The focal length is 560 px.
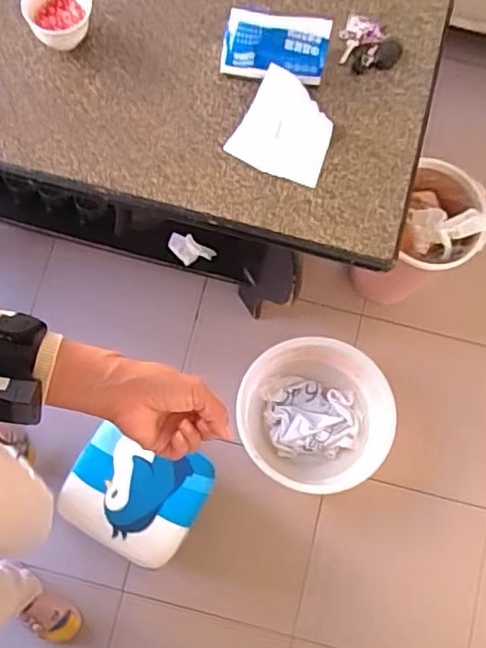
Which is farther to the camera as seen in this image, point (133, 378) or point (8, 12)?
point (8, 12)

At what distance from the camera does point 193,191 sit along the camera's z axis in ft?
3.31

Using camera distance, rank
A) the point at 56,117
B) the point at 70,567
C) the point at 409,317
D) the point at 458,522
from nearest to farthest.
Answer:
the point at 56,117 → the point at 70,567 → the point at 458,522 → the point at 409,317

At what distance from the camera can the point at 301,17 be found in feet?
3.44

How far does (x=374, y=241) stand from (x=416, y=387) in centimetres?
54.3

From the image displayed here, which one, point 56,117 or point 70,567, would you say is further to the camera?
point 70,567

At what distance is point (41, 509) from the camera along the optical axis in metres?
0.80

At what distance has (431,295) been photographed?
1.50 metres

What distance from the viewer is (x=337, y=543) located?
1.23 m

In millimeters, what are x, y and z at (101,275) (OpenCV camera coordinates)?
(-376, -103, 1469)

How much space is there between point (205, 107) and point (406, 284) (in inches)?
26.89

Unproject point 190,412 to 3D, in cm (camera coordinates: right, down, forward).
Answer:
(-4.7, 8.0, 46.5)

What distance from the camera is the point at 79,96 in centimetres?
103.7

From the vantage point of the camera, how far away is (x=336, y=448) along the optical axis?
1311mm

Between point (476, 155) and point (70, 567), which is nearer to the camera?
point (70, 567)

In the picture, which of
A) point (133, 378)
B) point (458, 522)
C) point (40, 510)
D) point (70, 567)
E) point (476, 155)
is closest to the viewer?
point (133, 378)

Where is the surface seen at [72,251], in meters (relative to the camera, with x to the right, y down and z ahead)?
(-0.446, -0.162, 1.456)

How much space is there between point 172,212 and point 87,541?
0.73m

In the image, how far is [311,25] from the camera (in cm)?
105.1

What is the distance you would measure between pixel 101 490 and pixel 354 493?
580 millimetres

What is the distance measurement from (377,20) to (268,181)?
1.233 ft

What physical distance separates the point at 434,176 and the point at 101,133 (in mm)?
721

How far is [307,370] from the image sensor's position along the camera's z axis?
1.35 metres
